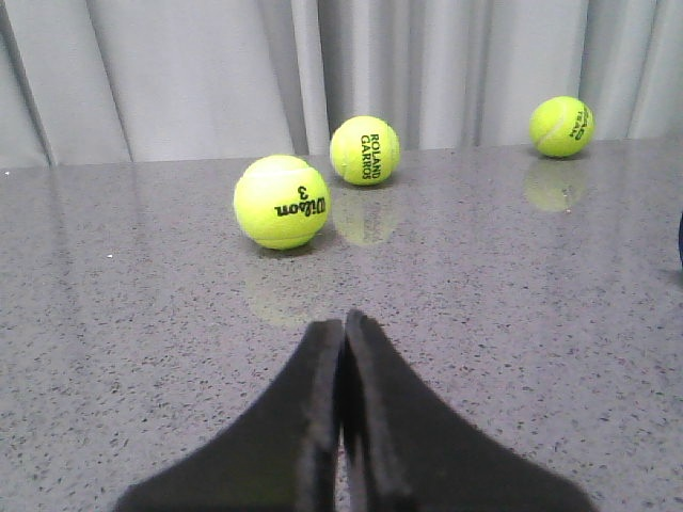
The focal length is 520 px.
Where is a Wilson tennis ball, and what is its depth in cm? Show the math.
Location: (281, 202)
Opposite edges: (234, 202), (329, 202)
Apparent size = 329 - 234 = 95 px
Physical size ≈ 6.6 cm
Depth = focal length · physical size / apparent size = 520 · 6.6 / 95 = 36.1 cm
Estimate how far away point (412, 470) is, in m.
0.06
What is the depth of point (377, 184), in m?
0.52
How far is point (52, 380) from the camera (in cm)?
25.4
